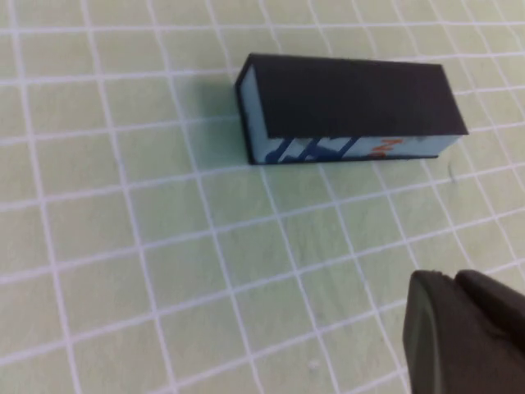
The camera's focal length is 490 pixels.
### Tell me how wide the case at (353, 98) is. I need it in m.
0.072

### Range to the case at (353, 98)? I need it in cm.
34.5

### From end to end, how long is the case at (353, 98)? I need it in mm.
167

